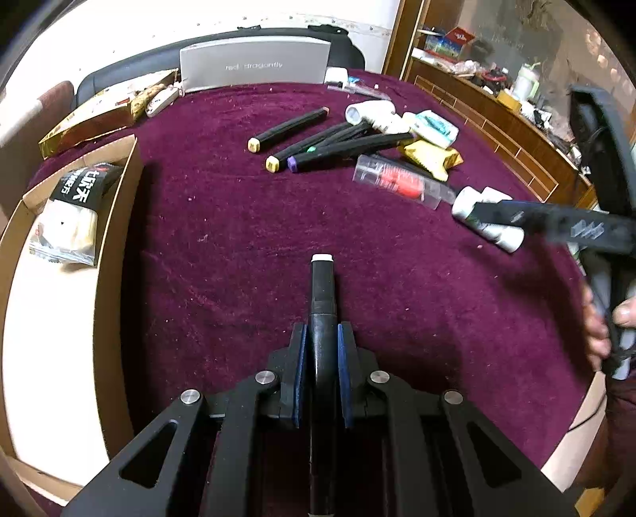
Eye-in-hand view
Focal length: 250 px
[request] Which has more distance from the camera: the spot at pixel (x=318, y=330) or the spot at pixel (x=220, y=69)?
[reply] The spot at pixel (x=220, y=69), it's more distant.
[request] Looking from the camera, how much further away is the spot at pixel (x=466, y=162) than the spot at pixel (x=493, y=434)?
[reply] Depth difference is 9.8 inches.
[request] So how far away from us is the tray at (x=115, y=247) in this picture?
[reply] 4.7 inches or so.
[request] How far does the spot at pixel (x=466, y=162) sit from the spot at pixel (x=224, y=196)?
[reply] The distance is about 13.1 inches.
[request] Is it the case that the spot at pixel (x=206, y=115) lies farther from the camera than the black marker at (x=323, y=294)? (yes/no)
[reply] Yes.
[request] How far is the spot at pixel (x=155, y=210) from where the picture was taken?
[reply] Close to 6.5 inches.
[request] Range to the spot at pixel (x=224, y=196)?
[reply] Roughly 7.2 inches from the viewpoint.
